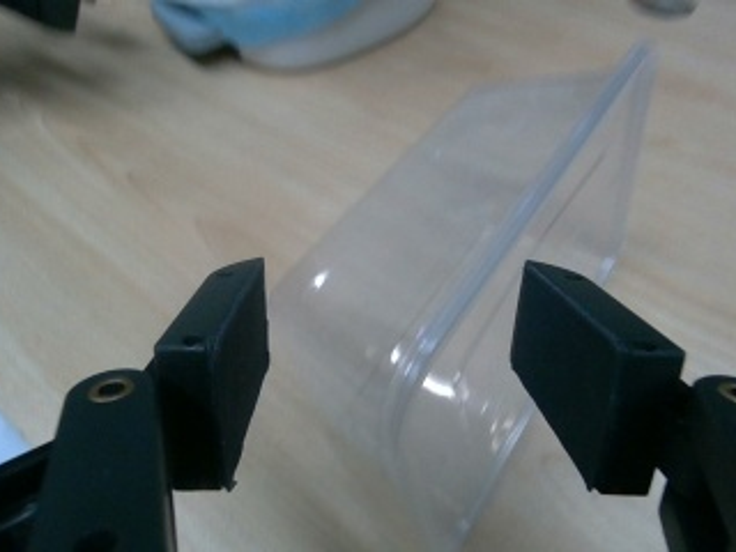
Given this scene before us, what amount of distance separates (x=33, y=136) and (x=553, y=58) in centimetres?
35.7

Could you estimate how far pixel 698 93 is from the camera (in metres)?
0.347

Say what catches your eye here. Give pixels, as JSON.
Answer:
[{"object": "clear container", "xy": [477, 251]}]

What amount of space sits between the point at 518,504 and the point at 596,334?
144 mm

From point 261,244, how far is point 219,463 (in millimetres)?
196

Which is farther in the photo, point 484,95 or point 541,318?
point 484,95

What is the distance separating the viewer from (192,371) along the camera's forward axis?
6.9 centimetres

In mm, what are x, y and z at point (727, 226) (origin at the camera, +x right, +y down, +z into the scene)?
(195, -27, 280)

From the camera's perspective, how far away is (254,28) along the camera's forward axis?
1.021 ft

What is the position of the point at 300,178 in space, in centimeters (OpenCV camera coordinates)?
(-4.0, -5.7, 28.9)

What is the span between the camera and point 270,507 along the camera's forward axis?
189mm

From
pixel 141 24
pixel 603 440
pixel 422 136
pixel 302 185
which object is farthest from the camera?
pixel 141 24

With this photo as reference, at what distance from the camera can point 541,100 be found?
1.099 ft

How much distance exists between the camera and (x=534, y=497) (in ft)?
0.644

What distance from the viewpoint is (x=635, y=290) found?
0.832 feet

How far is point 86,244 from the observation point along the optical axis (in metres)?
0.257

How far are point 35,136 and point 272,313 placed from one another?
20.6cm

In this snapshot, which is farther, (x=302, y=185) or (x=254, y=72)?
(x=254, y=72)
